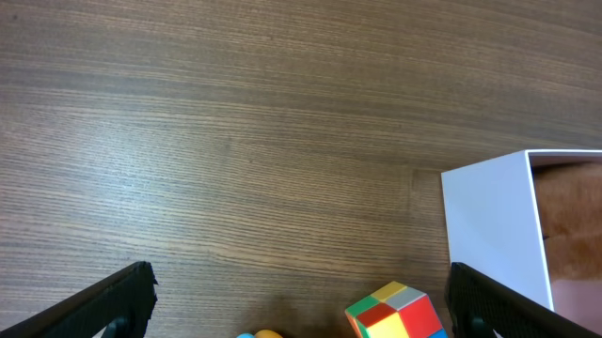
**Question:** What distance separates the spot at x=176, y=153 from the camera?
**Answer:** Its depth is about 9.9 inches.

**Question:** Estimate depth: the spot at x=71, y=49.
**Answer:** Estimated at 10.1 inches.

**Question:** Of the spot at x=490, y=80 and the spot at x=363, y=256, which is a longer way from the camera?
**Answer:** It would be the spot at x=490, y=80.

**Question:** Tell me the distance from the viewpoint to the spot at x=184, y=38.
**Answer:** 10.7 inches.

**Question:** Check whether the distance from the camera to the spot at x=313, y=137 is below 6 inches.
**Answer:** no

**Question:** Using depth, how far is the spot at x=313, y=137 from the spot at x=215, y=75?
**Answer:** Just about 4.0 inches.

**Question:** How far away from the viewer does the spot at x=215, y=75 sit?
**Answer:** Close to 10.6 inches.

